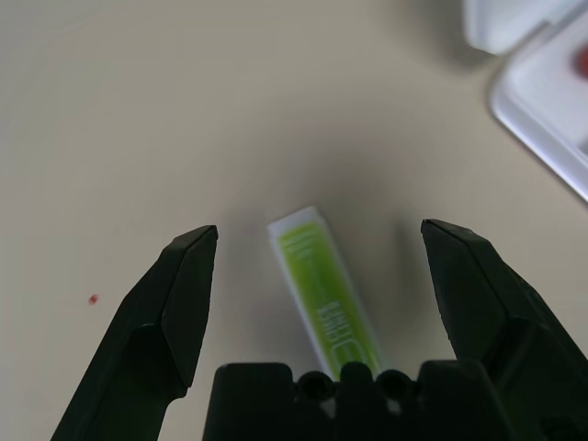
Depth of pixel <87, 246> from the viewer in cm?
19.1

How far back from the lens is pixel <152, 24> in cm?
20.3

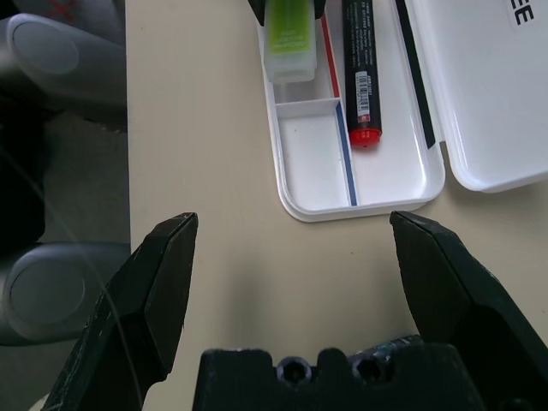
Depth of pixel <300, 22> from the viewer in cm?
15.9

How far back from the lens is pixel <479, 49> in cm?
16.9

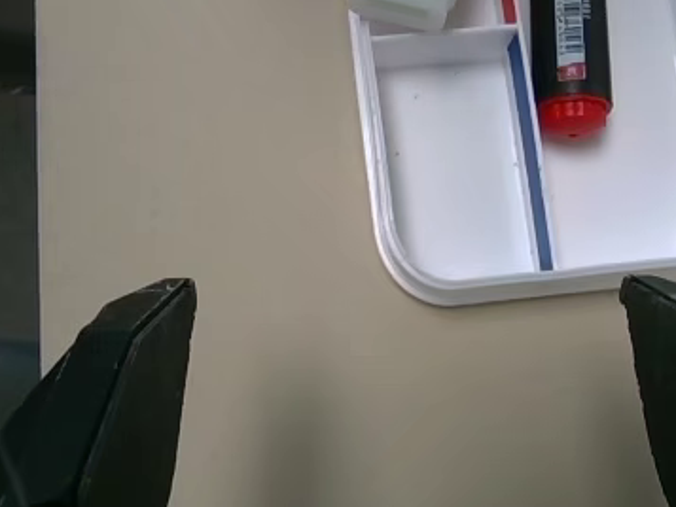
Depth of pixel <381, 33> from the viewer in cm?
19.3

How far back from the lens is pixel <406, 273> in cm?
17.8

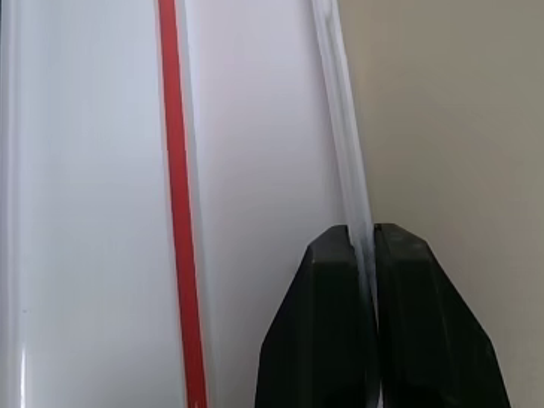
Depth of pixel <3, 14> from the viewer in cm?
15.1

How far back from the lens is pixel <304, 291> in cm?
9.8

